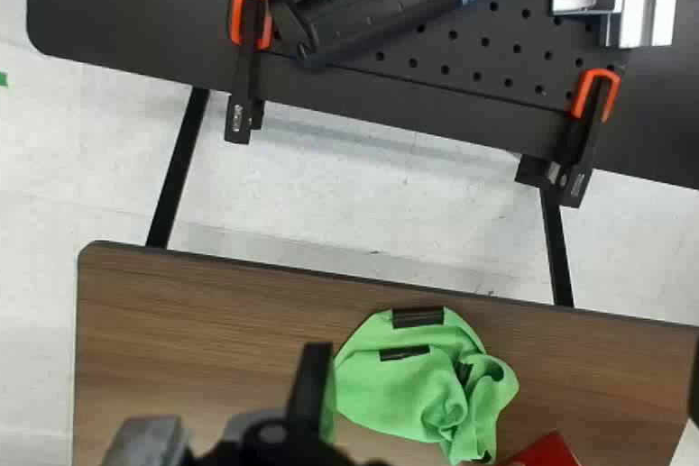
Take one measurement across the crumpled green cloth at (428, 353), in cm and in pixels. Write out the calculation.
Real span ≈ 13.6 cm
Edge pixels: (412, 440), (438, 305)
Apparent span = sqrt((438 - 412)^2 + (440 - 305)^2) = 137 px
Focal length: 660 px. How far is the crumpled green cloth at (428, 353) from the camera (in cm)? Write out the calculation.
Distance from the camera = focal length * real span / apparent span = 660 * 13.6 / 137 = 65.5 cm
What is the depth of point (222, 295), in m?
0.617
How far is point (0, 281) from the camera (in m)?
1.327
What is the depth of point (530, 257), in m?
1.427
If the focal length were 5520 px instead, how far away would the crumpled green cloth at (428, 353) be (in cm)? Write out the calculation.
Distance from the camera = focal length * real span / apparent span = 5520 * 13.6 / 137 = 548.0 cm
